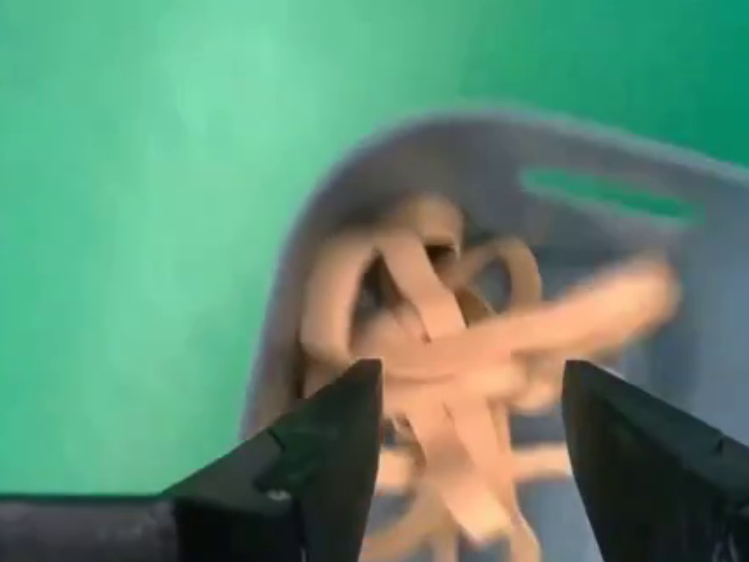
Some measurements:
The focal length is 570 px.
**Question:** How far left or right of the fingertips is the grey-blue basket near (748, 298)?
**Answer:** right by 0.112 meters

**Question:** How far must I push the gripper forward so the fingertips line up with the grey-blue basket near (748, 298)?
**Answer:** about 0.089 meters

